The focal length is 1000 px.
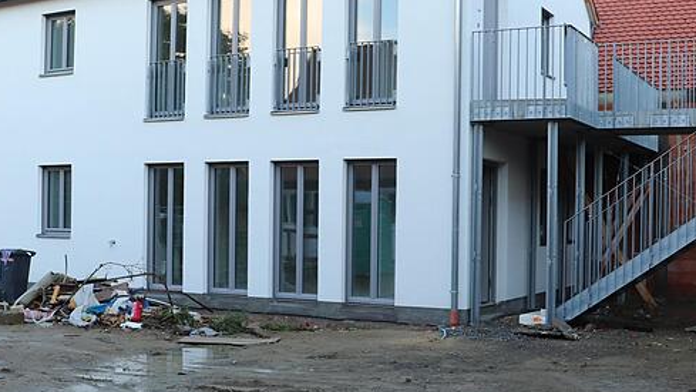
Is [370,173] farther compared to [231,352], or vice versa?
[370,173]

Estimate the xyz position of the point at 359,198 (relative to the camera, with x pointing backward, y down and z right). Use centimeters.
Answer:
(-1408, 4, 16)

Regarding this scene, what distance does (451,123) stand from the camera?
13024 mm

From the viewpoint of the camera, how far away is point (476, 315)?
13.0m

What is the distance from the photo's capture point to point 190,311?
46.1 feet

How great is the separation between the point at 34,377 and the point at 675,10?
15591mm

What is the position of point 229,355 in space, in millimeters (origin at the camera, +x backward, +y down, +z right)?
(-11146, 1755, -1295)

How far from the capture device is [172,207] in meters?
16.1

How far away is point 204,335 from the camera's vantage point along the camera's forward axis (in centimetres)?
1258

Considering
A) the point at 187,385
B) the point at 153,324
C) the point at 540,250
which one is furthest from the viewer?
the point at 540,250

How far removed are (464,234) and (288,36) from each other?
13.9 feet

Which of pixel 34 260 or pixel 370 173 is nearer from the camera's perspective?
pixel 370 173

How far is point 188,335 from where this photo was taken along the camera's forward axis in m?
12.6

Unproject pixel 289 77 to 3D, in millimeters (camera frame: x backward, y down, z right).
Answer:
(-14724, -1742, -856)

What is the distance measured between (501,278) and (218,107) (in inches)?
200

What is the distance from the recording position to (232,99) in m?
15.4

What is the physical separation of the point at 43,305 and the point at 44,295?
0.59ft

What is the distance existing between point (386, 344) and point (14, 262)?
6413 mm

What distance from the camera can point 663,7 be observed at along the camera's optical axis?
20547mm

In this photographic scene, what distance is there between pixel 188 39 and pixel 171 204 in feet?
8.65

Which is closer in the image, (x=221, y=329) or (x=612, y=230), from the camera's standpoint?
(x=221, y=329)

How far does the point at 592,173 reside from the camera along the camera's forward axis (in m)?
17.4

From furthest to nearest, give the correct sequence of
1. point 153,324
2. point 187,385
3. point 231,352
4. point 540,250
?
1. point 540,250
2. point 153,324
3. point 231,352
4. point 187,385
